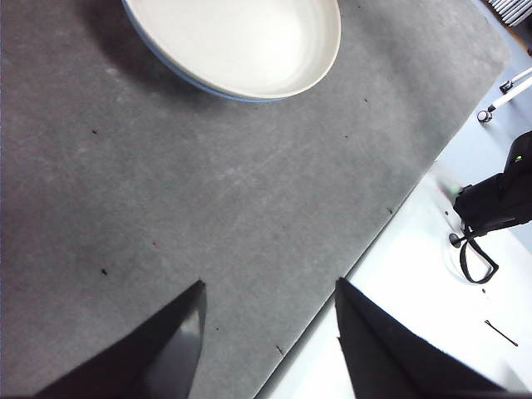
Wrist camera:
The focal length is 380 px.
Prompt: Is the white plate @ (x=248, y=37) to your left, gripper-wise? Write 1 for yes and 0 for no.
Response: 1

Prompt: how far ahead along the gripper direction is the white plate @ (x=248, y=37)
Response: 32.8 centimetres

